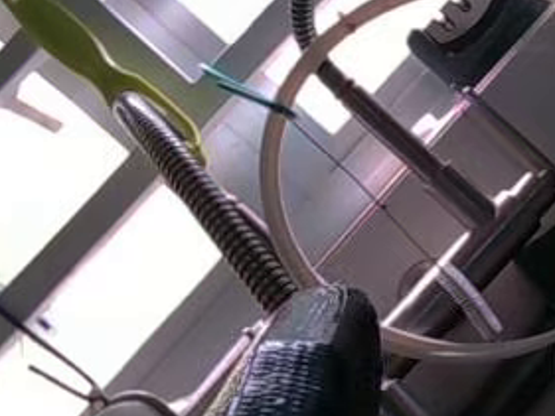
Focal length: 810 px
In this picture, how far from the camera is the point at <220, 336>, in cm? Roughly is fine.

57 cm

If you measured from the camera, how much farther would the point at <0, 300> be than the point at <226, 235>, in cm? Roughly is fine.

25 cm

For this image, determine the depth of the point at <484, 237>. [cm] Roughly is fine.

44 cm

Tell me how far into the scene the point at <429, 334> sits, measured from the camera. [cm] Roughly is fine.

43 cm

